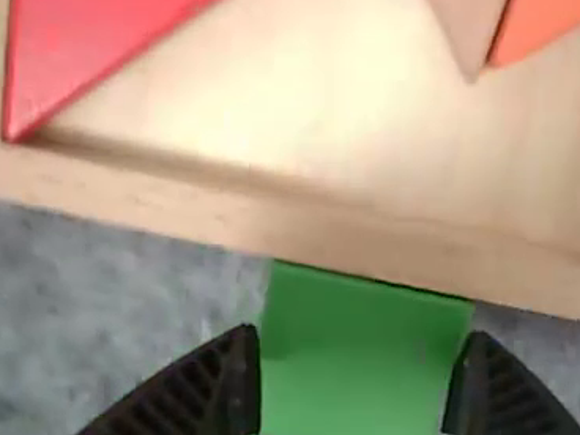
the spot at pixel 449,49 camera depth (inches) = 4.7
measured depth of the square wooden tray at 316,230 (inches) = 4.9
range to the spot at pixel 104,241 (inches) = 5.3
